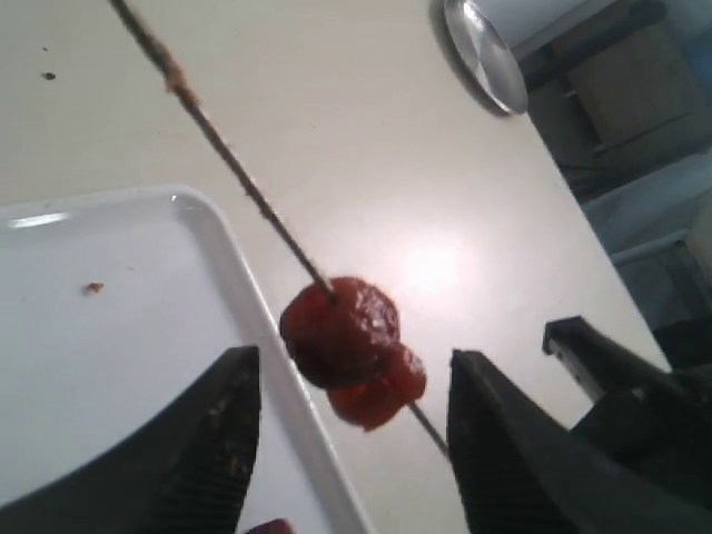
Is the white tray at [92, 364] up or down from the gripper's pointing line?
Down.
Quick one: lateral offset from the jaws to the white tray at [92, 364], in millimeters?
Left: 118 mm.
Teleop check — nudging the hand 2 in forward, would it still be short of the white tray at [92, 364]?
Yes.
